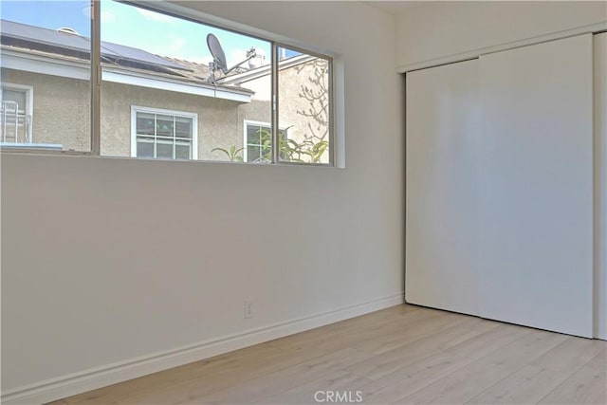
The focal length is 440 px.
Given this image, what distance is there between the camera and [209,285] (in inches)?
112

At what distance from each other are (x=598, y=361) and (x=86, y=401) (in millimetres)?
2939

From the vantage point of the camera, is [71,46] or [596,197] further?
[596,197]

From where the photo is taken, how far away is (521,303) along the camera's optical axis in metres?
3.43

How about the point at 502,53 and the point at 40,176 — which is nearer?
the point at 40,176

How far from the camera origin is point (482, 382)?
2410 millimetres

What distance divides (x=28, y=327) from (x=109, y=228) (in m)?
0.61

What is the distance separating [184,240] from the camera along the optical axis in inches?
107

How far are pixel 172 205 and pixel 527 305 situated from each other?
2744 millimetres

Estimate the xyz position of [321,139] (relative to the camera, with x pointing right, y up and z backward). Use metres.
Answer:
(0.16, 0.53, -3.72)

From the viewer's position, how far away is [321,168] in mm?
3525

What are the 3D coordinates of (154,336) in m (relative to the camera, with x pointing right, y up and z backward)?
(-0.88, -0.79, -2.61)

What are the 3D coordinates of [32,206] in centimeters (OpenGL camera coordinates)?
(-134, -2, -218)

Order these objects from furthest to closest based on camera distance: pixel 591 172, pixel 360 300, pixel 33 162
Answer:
1. pixel 360 300
2. pixel 591 172
3. pixel 33 162

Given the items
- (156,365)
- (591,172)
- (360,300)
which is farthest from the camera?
(360,300)

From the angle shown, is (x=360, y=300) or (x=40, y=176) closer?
(x=40, y=176)

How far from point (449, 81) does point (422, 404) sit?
276cm

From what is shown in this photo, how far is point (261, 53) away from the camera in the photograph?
128 inches

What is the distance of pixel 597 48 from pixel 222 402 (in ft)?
11.0

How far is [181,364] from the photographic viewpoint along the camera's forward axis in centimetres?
269

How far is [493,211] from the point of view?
3.56 metres

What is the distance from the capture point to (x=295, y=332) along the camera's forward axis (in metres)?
3.31

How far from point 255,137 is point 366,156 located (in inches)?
45.1
